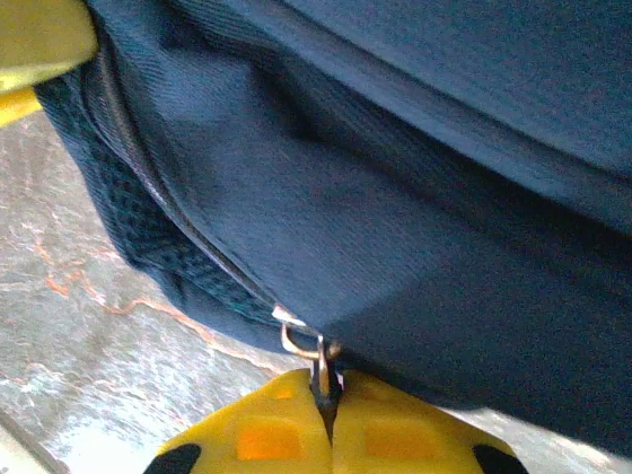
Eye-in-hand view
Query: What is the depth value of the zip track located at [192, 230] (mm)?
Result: around 99 millimeters
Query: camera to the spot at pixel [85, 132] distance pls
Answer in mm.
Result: around 114 millimeters
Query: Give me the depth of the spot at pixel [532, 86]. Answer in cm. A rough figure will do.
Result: around 6 centimeters
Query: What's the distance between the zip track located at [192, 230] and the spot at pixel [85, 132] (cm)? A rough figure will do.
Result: around 4 centimeters
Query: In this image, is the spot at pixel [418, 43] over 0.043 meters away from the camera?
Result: yep
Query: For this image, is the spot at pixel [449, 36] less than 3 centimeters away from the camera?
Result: nope
